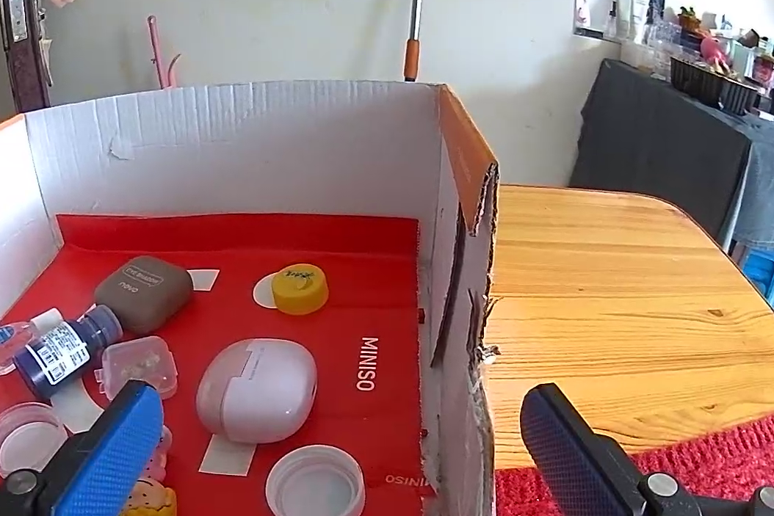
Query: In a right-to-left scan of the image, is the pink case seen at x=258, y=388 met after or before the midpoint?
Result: after
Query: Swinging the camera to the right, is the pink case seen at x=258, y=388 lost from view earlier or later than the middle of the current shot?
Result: earlier
